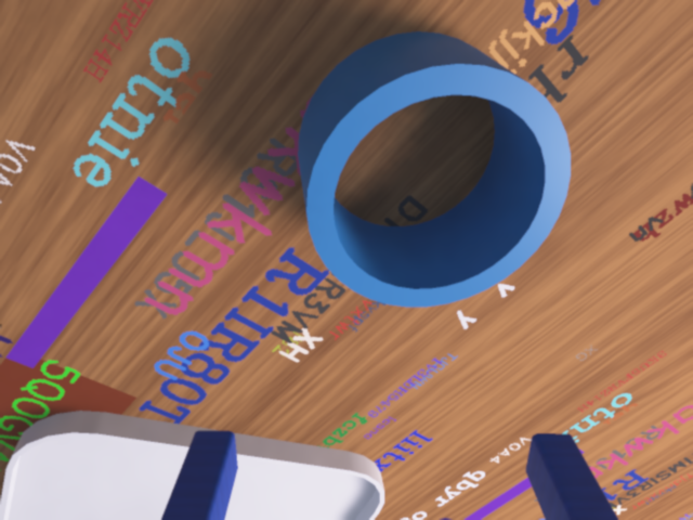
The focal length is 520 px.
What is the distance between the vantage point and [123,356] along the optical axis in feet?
0.864

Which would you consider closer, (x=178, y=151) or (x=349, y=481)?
(x=178, y=151)

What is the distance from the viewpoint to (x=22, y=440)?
27.7 cm

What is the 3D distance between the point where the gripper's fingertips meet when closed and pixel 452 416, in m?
0.203

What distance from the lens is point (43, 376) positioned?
26.3 cm

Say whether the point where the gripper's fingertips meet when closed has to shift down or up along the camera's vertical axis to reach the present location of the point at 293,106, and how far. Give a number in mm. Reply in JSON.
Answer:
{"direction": "up", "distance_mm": 112}

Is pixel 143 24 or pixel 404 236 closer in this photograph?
pixel 143 24

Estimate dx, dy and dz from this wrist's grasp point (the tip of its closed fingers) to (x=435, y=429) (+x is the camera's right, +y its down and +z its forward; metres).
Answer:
(0.048, 0.059, 0.193)

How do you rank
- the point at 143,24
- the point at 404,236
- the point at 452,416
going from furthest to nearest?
the point at 452,416
the point at 404,236
the point at 143,24

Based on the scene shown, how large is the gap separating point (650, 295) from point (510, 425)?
0.121 metres

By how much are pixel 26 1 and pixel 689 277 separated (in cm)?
33.3

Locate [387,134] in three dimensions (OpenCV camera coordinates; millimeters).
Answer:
(17, -52, 215)

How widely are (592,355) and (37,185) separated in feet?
1.008

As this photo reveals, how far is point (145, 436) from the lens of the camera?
0.283 m

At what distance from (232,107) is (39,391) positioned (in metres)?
0.185

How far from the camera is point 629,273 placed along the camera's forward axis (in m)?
0.280

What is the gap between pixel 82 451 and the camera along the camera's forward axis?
295 millimetres

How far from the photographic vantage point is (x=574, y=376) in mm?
323

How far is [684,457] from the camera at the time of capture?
1.305 ft

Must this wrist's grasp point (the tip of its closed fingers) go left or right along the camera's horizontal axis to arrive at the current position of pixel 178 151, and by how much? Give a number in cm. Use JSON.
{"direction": "left", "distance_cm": 7.7}

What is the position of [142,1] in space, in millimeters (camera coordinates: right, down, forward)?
(-70, -88, 176)

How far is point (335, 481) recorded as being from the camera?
0.346 m

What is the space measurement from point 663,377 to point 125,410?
333 millimetres

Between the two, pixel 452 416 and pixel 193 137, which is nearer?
pixel 193 137

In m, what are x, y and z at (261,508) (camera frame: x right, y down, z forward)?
(-0.058, 0.170, 0.352)

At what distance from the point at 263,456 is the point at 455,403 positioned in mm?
121

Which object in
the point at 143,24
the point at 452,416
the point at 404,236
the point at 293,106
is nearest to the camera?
the point at 143,24
